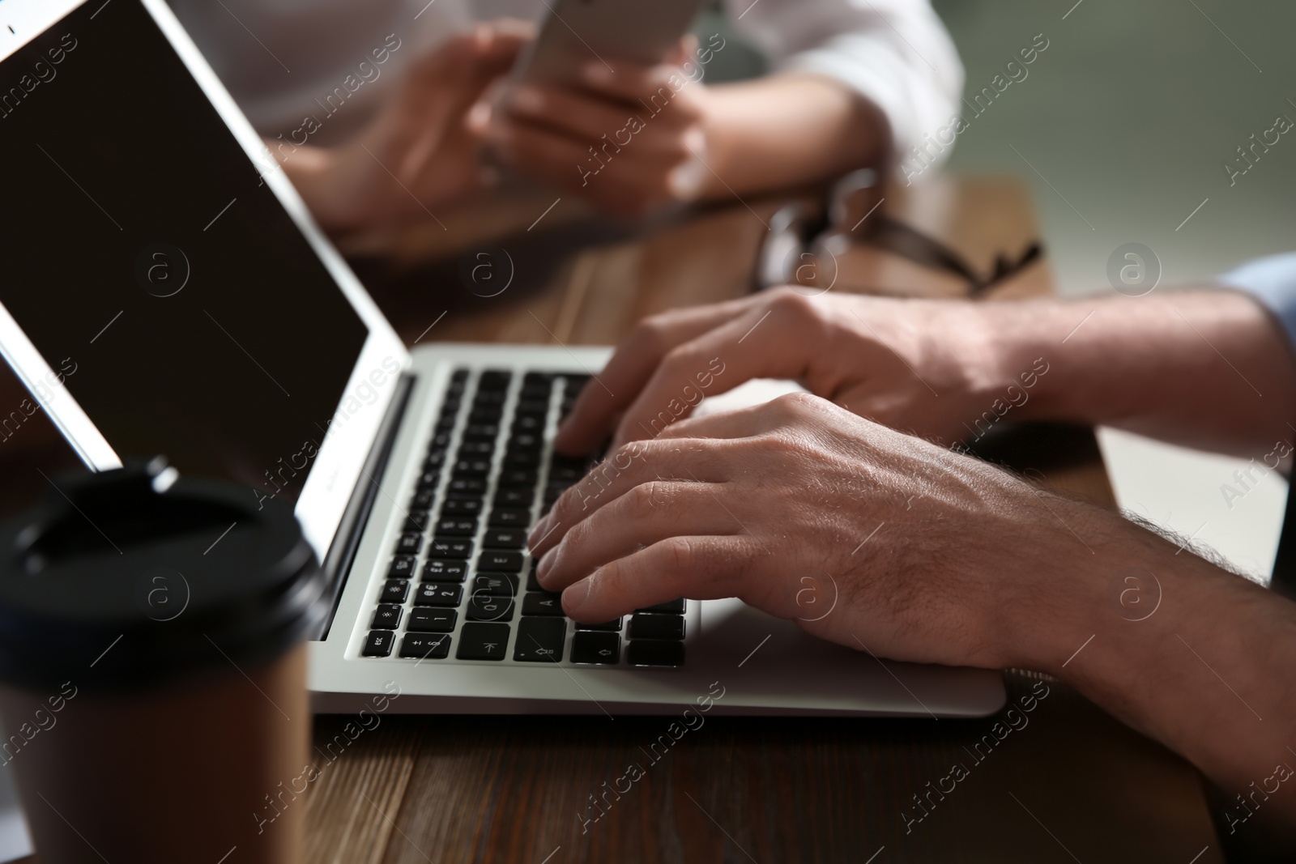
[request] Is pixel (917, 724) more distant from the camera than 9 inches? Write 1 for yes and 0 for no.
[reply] 1
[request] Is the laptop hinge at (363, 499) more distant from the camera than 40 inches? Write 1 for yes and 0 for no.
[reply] 0
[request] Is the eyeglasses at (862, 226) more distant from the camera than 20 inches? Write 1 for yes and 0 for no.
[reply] 1
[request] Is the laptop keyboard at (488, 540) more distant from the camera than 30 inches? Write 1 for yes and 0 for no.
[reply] 0
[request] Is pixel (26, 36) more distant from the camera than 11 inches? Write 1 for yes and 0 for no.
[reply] 1
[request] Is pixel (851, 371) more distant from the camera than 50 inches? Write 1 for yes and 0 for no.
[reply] 0
